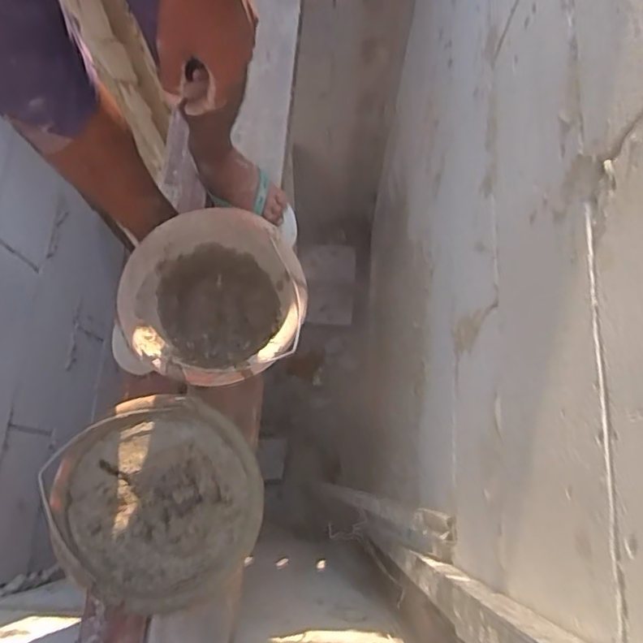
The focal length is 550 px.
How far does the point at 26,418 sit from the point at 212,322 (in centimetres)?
60.2

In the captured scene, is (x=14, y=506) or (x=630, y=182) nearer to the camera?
(x=630, y=182)

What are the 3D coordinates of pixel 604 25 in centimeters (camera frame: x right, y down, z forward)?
(19.1, -19.9, 36.8)

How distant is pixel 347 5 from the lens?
167.6 cm

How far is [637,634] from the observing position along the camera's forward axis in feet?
0.931

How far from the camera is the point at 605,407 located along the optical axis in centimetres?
33.3

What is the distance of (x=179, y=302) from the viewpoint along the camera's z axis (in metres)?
0.878

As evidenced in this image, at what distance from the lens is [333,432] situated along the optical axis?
2525 mm

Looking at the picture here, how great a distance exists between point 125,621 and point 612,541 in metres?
0.729

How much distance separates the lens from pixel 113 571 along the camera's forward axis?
67.0 centimetres

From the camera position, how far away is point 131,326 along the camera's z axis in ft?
2.479

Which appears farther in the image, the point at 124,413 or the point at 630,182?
the point at 124,413

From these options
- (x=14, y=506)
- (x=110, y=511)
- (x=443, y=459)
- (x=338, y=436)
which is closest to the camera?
(x=110, y=511)

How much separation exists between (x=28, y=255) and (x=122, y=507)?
71.8 centimetres

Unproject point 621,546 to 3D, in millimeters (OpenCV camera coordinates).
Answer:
(167, 126, 304)

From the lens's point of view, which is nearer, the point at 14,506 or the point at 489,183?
the point at 489,183

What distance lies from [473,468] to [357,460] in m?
1.801

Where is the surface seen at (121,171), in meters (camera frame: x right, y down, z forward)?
(-0.270, -0.202, 0.737)

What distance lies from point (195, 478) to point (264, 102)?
2.340 feet

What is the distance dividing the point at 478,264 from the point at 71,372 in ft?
3.756

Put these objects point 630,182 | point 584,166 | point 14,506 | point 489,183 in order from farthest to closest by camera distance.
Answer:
point 14,506 > point 489,183 > point 584,166 > point 630,182

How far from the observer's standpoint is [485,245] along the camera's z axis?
0.626 meters

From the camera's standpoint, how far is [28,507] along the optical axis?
1199mm
